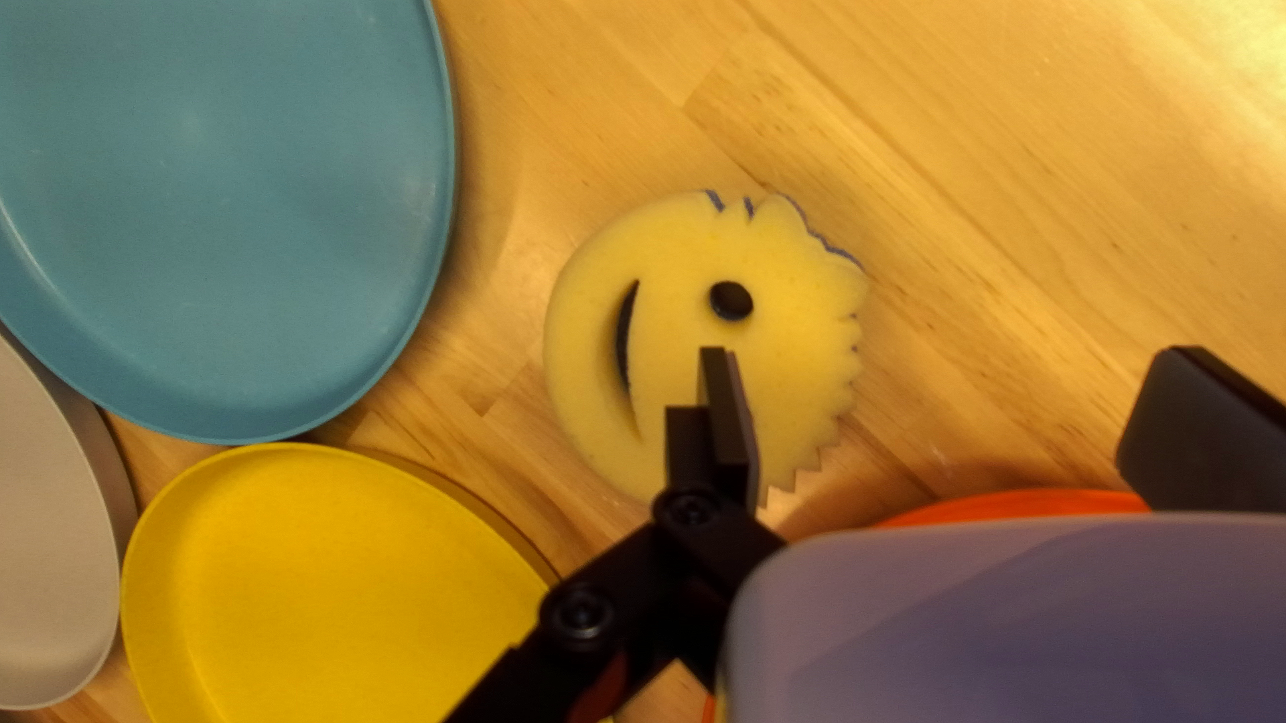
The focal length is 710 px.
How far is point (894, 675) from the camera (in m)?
0.06
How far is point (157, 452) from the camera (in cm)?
34.2
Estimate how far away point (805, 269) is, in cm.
20.4
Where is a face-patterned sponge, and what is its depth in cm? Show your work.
Position in the image: (603, 322)
Edge pixels: (544, 341), (857, 353)
Apparent size = sqrt((857 - 544)^2 + (353 - 341)^2) = 313 px
Real size ≈ 9.8 cm
Distance from the camera = focal length * real size / apparent size = 710 * 9.8 / 313 = 22.2 cm
